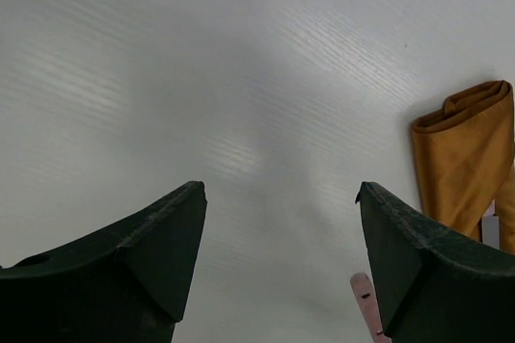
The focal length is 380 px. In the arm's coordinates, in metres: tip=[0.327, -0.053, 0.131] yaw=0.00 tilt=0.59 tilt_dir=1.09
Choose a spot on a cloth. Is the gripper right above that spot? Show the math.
Cloth: pixel (464, 142)
Spot straight below the gripper: (236, 109)
Error right in the image ≈ 0.172 m
Error up in the image ≈ -0.036 m
Image right, in the arm's axes = (cos(yaw), sin(yaw)) = (cos(0.00), sin(0.00)) = (1.000, 0.000)
Image up, in the arm's axes = (-sin(yaw), cos(yaw)) = (0.000, 1.000)
Move = error right * image right + error up * image up = 0.172 * (1.000, 0.000) + (-0.036) * (0.000, 1.000) = (0.172, -0.036) m
Goal = tip + move = (0.327, -0.053) + (0.172, -0.036) = (0.499, -0.089) m
Length of the move = sqrt(0.172^2 + (-0.036)^2) = 0.176 m
Lined up (within 0.02 m)? 0.176 >= 0.02, so no
